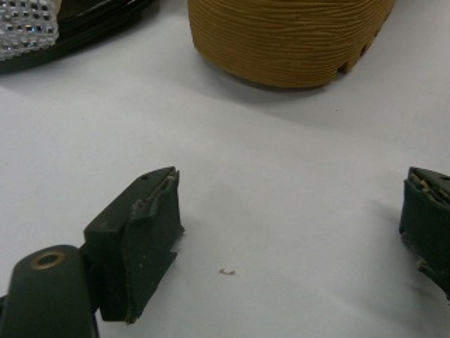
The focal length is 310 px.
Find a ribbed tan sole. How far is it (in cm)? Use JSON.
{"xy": [281, 42], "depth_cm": 11.8}
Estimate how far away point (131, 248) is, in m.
0.063
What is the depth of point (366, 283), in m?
0.094
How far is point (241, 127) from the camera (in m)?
0.130
